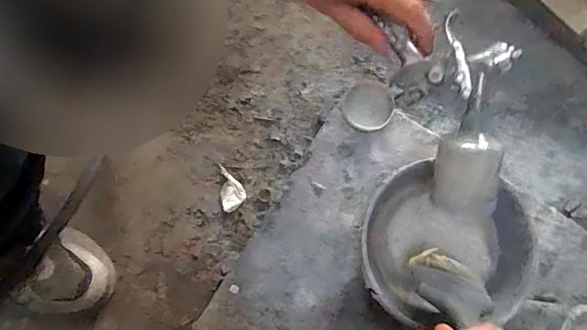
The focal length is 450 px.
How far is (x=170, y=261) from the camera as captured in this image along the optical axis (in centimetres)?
57.0

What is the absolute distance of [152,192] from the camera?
58.5 centimetres

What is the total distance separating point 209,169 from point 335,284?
8.88 inches

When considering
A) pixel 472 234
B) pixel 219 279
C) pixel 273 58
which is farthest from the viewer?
pixel 273 58

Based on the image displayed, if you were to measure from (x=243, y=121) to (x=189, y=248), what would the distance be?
0.183m

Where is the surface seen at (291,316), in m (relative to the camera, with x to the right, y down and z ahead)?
(-0.002, 0.169, 0.497)

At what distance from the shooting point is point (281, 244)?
20.16 inches

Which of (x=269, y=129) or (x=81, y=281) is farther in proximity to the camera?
(x=269, y=129)

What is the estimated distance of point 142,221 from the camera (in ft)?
1.896

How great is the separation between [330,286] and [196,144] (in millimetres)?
261

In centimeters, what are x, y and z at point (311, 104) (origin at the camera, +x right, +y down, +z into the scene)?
(2.4, -8.3, 61.2)

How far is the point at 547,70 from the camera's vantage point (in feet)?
2.014

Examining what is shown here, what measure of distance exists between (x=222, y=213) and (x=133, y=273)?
5.25 inches

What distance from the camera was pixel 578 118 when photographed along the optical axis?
0.608 m

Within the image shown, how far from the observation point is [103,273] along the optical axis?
536mm

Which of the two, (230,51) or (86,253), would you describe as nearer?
(86,253)

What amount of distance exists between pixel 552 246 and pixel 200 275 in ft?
1.384

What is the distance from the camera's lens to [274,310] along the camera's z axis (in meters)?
0.498

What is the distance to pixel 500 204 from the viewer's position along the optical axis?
0.483 meters

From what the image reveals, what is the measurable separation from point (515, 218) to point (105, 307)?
1.627 feet

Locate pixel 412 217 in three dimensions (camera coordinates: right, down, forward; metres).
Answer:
(0.133, 0.059, 0.498)

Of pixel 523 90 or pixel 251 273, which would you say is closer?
pixel 251 273

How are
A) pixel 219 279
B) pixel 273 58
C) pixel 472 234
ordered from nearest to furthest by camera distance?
pixel 472 234
pixel 219 279
pixel 273 58
